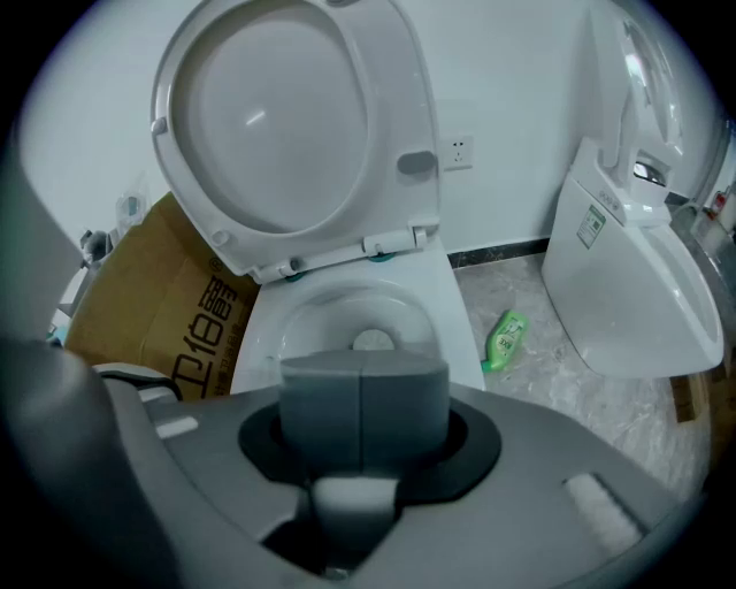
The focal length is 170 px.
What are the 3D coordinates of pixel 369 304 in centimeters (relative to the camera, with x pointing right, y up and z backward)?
(-0.4, -2.6, -32.5)

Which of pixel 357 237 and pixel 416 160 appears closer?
pixel 416 160

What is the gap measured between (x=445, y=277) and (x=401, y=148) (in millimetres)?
164

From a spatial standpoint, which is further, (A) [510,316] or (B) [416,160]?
(A) [510,316]

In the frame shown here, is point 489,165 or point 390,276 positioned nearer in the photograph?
point 390,276

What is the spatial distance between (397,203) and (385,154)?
0.190 ft

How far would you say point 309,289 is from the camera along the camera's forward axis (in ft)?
0.961

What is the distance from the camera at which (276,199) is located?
0.655 ft

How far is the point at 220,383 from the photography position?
26.6 cm

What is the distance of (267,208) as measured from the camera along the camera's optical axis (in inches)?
8.19

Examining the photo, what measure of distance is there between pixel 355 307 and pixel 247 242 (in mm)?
223

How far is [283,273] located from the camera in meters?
0.280

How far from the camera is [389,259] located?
0.878 ft

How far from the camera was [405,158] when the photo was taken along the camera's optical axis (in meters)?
0.151

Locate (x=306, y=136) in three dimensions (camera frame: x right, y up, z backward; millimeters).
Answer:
(-71, 168, -145)

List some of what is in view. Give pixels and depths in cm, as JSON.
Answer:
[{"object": "green bottle", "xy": [505, 339], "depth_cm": 44.5}]

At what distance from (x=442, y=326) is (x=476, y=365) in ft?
0.189

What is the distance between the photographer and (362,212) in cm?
20.6
